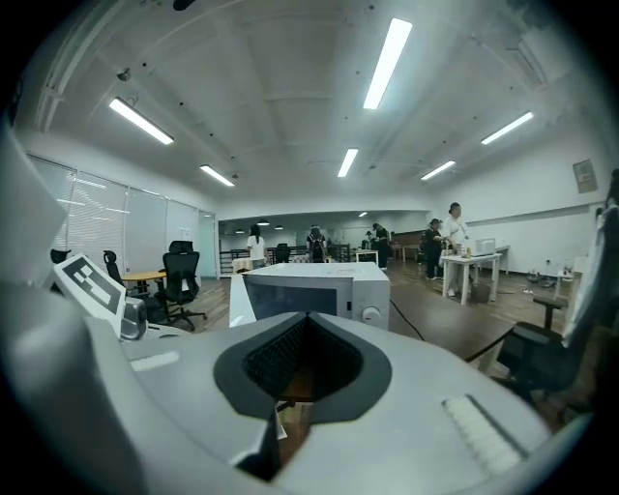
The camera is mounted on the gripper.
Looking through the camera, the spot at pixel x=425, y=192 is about 4.81 m away.
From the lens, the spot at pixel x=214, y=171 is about 2.74 m away.
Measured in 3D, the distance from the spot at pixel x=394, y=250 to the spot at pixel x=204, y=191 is 7.57 m.
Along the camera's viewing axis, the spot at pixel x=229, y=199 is 4.82 m out.
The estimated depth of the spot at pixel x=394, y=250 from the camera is 5.88 m.
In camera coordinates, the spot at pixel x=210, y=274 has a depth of 4.28 m.
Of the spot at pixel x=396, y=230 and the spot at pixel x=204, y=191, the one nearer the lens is the spot at pixel x=204, y=191.
